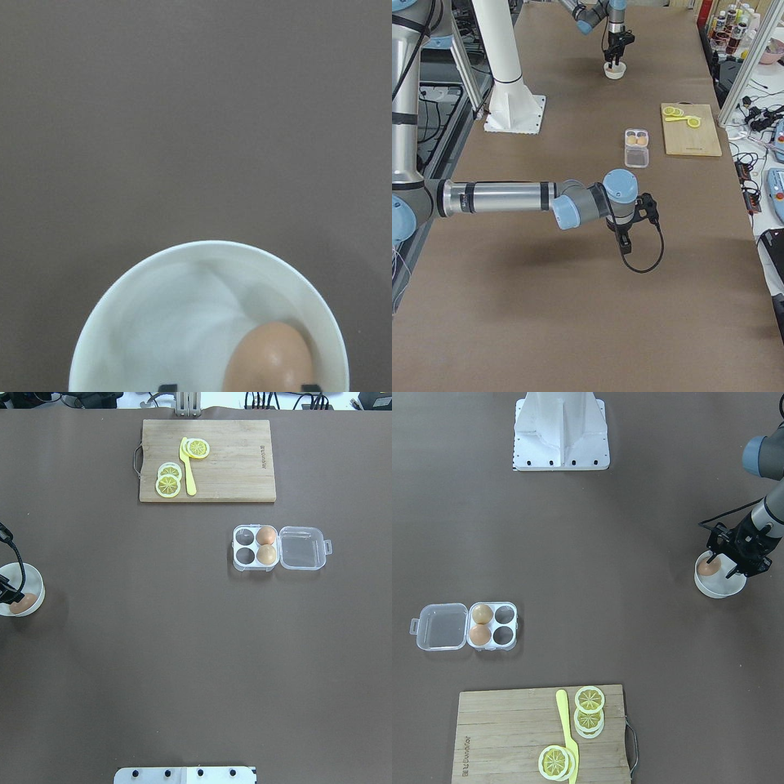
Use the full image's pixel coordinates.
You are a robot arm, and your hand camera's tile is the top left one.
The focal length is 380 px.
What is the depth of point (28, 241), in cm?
20.1
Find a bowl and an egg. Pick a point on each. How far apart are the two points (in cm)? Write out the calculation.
Bowl: at (115, 327), depth ≈ 18.4 cm
Egg: at (269, 360), depth ≈ 17.7 cm
Offset in the image plane ≈ 7.4 cm
Depth offset = 18.4 - 17.7 = 0.7 cm
Straight-line distance = sqrt(offset in the image plane^2 + depth offset^2) = sqrt(7.4^2 + 0.7^2) = 7.4 cm
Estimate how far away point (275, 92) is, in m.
0.23
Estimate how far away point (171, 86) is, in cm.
22.1
